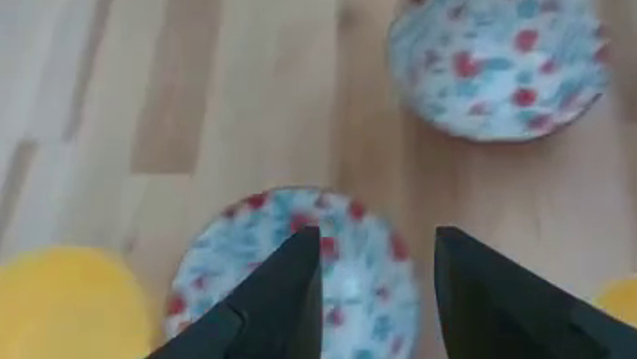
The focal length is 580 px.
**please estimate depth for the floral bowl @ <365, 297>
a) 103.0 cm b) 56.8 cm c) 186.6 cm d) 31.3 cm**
d)

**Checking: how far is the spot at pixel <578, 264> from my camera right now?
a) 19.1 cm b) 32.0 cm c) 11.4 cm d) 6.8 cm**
b)

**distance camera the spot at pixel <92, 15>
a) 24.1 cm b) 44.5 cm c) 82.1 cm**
b)

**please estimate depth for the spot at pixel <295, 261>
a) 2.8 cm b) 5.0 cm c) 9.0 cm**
c)

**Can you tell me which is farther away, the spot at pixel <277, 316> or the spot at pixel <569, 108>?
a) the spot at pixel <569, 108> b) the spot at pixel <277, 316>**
a)

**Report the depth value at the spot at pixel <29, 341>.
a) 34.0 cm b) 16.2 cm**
a)

